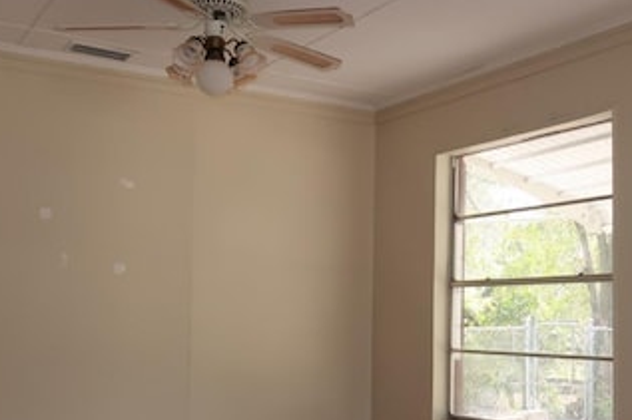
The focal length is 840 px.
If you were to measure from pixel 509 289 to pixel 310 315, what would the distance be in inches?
57.1

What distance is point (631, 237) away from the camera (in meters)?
4.15

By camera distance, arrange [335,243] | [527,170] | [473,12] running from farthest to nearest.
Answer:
[335,243]
[527,170]
[473,12]

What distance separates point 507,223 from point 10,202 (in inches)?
116

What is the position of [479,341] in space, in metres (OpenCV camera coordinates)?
(1.04, 0.84, 5.28)

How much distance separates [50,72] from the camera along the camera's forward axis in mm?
5133

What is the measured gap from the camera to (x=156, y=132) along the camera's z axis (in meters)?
5.40

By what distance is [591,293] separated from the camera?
451 cm

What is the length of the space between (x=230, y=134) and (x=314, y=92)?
656 mm

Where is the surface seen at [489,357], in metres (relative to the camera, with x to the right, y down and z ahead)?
(1.09, 0.92, 5.18)

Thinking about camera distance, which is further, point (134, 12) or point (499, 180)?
point (499, 180)

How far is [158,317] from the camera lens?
17.3 ft

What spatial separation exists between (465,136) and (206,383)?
229 cm

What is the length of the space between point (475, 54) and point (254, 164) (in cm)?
167

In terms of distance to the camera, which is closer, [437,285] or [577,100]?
[577,100]

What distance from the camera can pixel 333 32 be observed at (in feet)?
15.0

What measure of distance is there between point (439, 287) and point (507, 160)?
943 millimetres

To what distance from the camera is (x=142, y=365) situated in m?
5.18

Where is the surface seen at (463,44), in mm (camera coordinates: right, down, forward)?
(826, -916, 4762)

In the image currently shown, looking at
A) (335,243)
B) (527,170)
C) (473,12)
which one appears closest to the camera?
(473,12)

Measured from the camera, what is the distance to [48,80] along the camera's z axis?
5.13m

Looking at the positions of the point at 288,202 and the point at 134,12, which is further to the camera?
the point at 288,202

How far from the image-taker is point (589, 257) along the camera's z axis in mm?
4557
